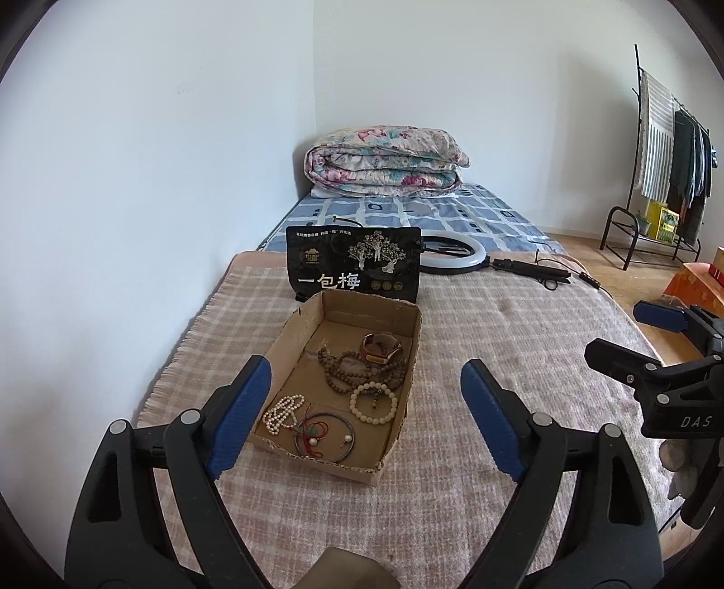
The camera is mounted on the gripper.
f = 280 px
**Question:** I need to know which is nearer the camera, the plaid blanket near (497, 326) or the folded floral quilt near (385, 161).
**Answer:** The plaid blanket

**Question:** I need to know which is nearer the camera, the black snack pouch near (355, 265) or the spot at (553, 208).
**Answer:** The black snack pouch near (355, 265)

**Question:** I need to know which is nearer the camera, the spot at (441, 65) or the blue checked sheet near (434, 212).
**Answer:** The blue checked sheet near (434, 212)

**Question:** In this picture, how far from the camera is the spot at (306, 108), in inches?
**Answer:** 47.8 in

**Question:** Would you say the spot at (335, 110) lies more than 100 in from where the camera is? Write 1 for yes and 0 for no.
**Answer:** 0

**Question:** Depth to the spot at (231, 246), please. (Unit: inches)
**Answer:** 25.1 in

